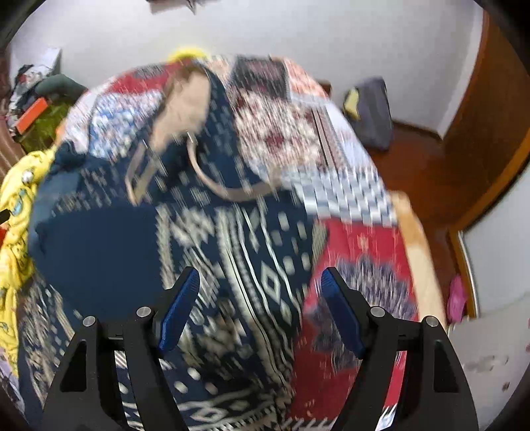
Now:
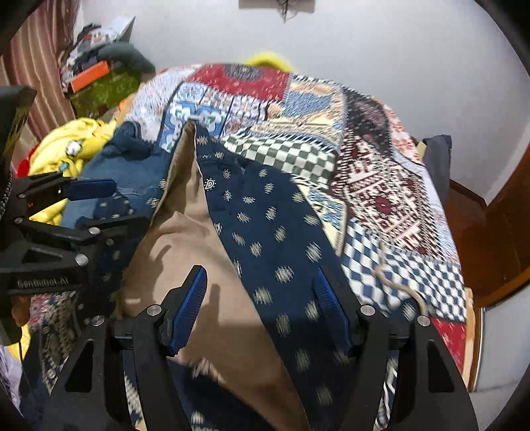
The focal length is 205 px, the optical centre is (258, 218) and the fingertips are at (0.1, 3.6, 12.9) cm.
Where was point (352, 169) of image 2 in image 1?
[242, 119]
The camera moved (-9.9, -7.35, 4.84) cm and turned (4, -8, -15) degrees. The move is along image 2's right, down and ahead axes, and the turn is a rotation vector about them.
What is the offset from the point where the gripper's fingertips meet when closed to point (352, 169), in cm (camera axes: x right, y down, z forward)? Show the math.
Same point in image 1: (242, 119)
Lens distortion: too large to triangulate
Depth by eye: about 31.2 cm
Right of the camera: about 16.0 cm
Down from the camera: about -8.3 cm
Offset = (right, down, depth) - fingertips = (16.0, -8.3, 31.2) - (0.1, 3.6, 12.9) = (15.9, -11.9, 18.3) cm
Between the fingers? no
